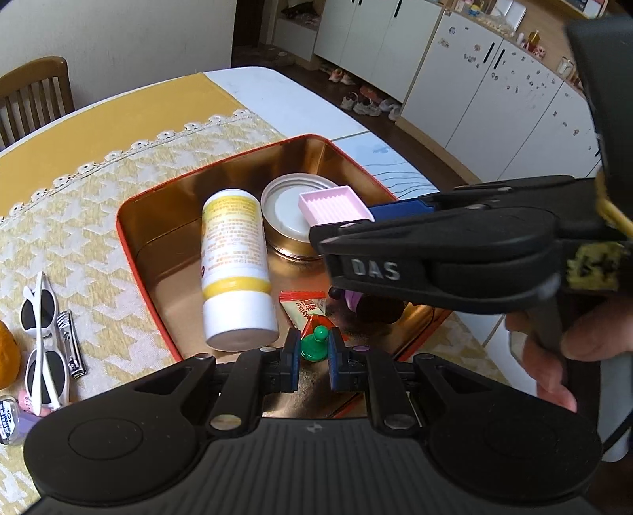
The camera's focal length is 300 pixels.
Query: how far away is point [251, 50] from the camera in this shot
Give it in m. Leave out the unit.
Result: 2.229
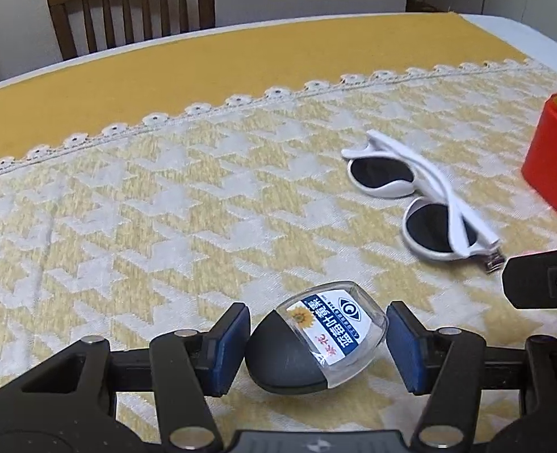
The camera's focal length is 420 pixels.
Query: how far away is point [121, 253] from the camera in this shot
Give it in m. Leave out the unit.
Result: 0.230
